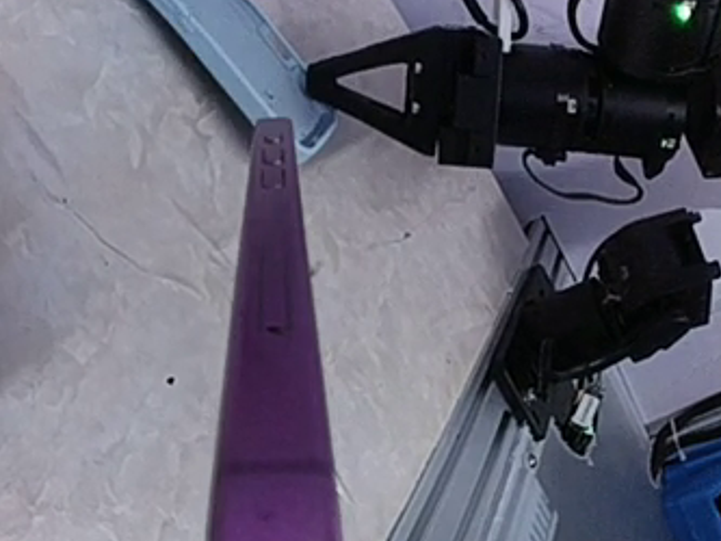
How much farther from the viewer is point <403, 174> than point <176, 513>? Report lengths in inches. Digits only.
11.0
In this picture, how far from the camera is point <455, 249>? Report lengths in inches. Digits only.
21.5
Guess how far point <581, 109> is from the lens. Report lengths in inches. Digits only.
14.7
